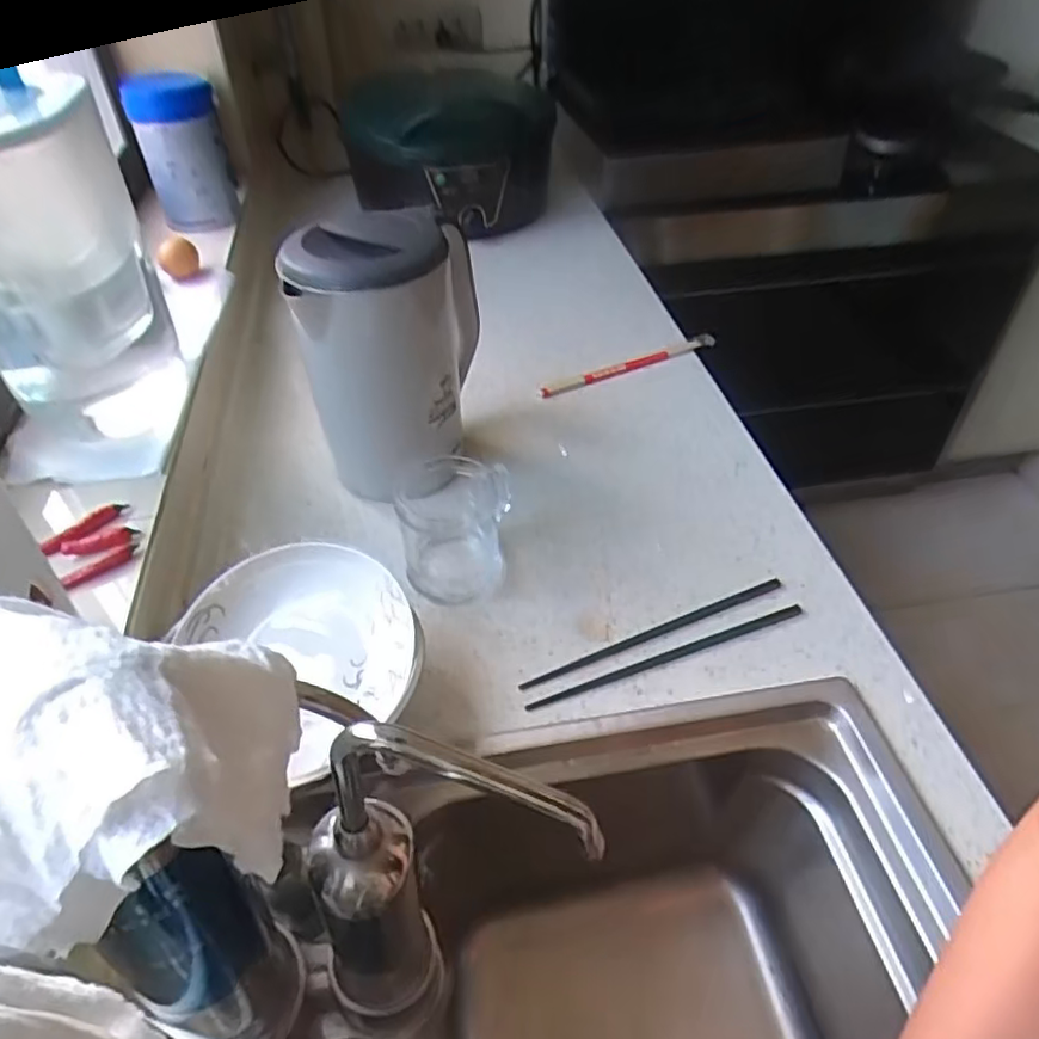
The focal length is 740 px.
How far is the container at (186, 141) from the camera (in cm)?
94.2
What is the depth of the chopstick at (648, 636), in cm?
58.6
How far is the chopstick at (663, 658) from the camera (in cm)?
57.0
